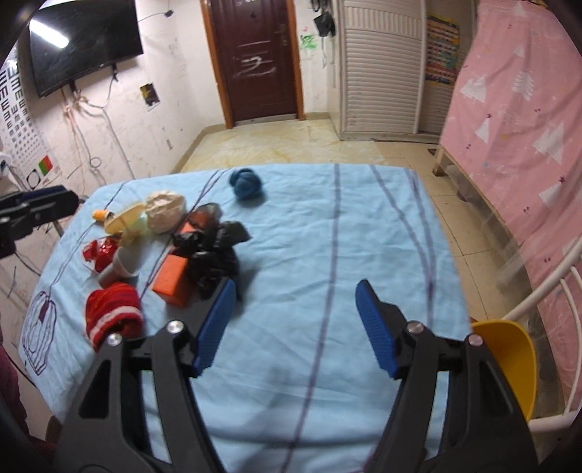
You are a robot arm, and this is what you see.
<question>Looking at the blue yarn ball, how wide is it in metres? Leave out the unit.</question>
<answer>0.031</answer>
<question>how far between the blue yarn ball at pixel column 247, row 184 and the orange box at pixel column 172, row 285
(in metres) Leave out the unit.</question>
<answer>0.129</answer>
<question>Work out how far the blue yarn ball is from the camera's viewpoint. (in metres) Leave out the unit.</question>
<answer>0.232</answer>
